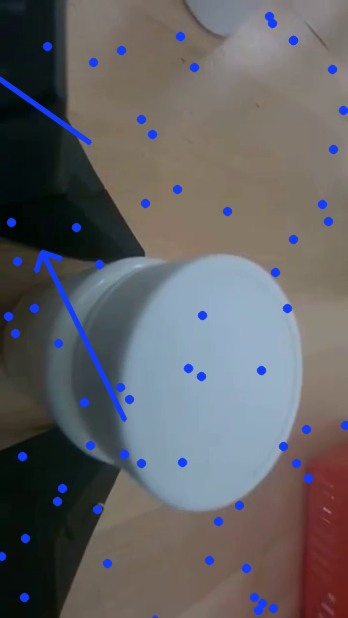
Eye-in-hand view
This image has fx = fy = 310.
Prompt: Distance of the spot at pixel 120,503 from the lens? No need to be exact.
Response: Approximately 93 mm.

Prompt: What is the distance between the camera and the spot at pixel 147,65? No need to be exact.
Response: Approximately 93 mm.

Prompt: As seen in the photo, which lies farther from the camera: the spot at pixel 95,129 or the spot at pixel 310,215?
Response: The spot at pixel 310,215.

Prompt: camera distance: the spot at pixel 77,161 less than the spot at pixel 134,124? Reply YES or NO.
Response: YES.

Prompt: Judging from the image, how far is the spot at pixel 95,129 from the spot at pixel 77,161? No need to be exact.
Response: Approximately 30 mm.

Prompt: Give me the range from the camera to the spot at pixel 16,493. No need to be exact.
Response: Approximately 66 mm.

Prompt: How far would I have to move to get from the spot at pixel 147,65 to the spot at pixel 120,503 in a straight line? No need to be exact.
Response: Approximately 131 mm.

